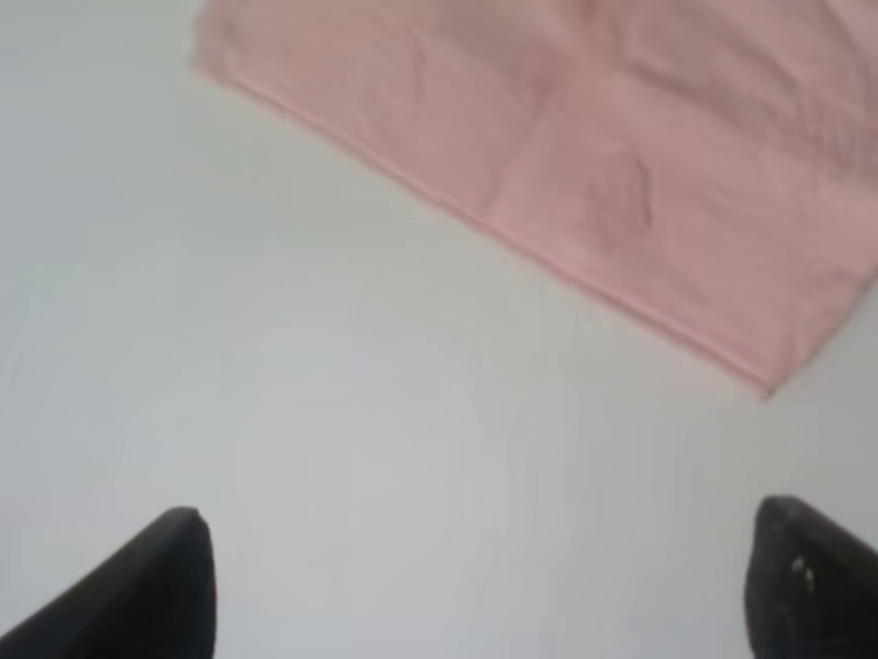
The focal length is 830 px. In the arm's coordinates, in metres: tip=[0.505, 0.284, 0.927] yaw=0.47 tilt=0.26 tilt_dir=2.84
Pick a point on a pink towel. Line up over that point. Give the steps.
Pink towel: pixel (675, 151)
Spot straight below the gripper: (542, 321)
Gap right in the image ≈ 0.041 m
Gap up in the image ≈ 0.053 m
Image right, in the arm's axes = (cos(yaw), sin(yaw)) = (cos(0.47), sin(0.47)) = (0.892, 0.453)
Image up, in the arm's axes = (-sin(yaw), cos(yaw)) = (-0.453, 0.892)
Move = gap right * image right + gap up * image up = 0.041 * (0.892, 0.453) + 0.053 * (-0.453, 0.892) = (0.013, 0.066) m
Goal = tip + move = (0.505, 0.284) + (0.013, 0.066) = (0.518, 0.350) m
Length of the move = sqrt(0.013^2 + 0.066^2) = 0.067 m
Lined up already (within 0.02 m)? 0.067 >= 0.02, so no
